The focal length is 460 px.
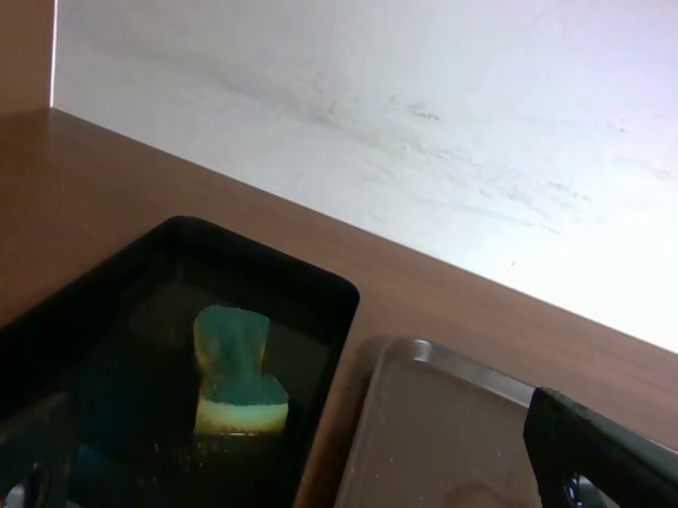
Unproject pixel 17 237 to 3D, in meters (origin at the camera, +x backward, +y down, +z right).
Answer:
(-0.378, -0.014, -0.280)

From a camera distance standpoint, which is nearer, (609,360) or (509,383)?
(509,383)

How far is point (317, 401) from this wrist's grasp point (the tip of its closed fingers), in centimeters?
24.5

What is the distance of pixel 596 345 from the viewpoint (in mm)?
569

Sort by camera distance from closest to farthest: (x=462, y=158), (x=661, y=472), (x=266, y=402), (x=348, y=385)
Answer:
(x=661, y=472) < (x=266, y=402) < (x=348, y=385) < (x=462, y=158)

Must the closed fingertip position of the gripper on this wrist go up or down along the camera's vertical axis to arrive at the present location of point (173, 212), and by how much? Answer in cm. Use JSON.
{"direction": "up", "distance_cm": 8.1}

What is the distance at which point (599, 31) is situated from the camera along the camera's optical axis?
1.632 feet

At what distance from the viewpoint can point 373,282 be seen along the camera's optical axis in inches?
20.37

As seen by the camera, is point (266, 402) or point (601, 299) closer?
point (266, 402)

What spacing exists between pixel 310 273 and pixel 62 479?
1.078 ft

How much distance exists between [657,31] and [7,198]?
67.3 centimetres

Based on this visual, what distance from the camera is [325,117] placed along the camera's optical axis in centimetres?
58.8

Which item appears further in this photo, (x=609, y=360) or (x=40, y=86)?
(x=40, y=86)

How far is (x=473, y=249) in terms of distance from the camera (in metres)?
0.619

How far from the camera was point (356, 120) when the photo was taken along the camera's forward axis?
0.582m

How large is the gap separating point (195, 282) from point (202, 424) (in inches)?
6.31

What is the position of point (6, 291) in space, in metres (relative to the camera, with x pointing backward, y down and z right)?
(-0.321, 0.028, -0.248)

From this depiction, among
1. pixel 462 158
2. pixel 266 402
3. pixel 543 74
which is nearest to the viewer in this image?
pixel 266 402

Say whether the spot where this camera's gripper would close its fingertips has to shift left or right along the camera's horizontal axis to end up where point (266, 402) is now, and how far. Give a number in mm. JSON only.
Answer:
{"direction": "left", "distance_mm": 37}

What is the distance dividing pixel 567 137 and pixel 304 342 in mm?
390

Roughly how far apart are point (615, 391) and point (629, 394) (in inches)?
0.65

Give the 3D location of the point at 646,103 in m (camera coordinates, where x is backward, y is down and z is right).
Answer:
(-0.515, -0.162, 0.329)

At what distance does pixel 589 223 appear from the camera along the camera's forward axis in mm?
577

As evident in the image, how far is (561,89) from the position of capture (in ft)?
1.723

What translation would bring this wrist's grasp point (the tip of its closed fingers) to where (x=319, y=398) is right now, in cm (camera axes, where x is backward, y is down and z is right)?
(-23.4, 7.0, -0.6)

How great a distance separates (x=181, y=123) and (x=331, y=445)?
49.8 centimetres

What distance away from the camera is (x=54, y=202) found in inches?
17.50
